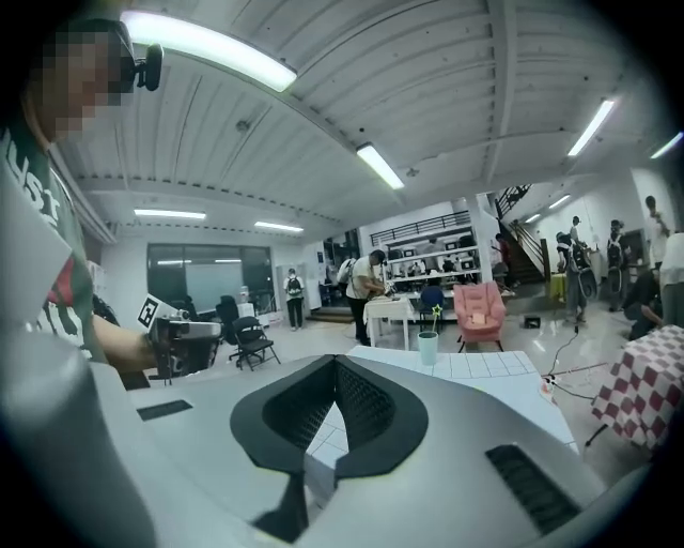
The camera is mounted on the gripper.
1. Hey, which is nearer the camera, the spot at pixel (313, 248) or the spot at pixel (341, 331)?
the spot at pixel (341, 331)
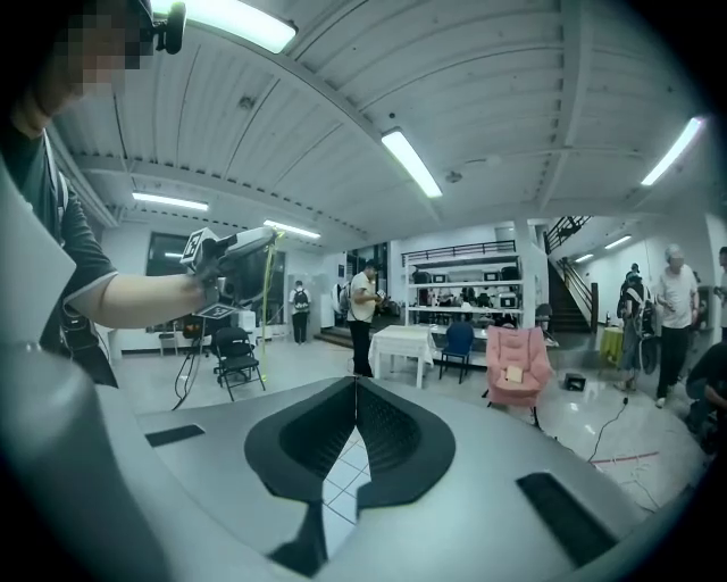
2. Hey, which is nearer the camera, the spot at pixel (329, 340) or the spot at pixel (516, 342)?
the spot at pixel (516, 342)
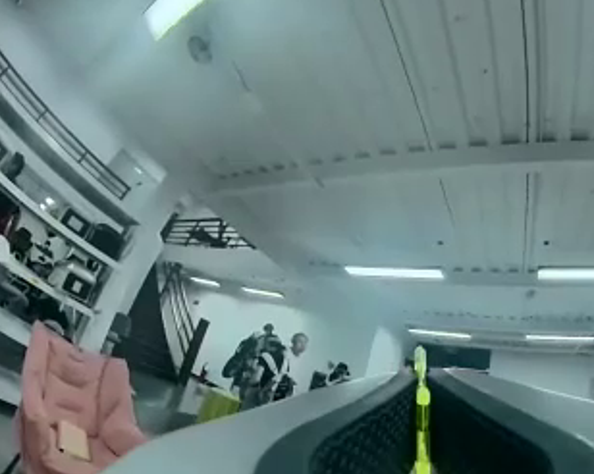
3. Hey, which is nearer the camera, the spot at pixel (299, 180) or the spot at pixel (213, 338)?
the spot at pixel (299, 180)
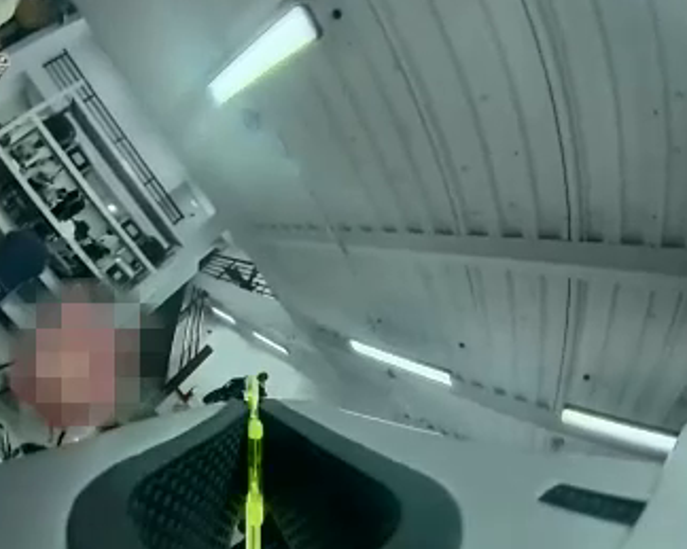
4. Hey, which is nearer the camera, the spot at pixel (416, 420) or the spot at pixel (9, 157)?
the spot at pixel (9, 157)
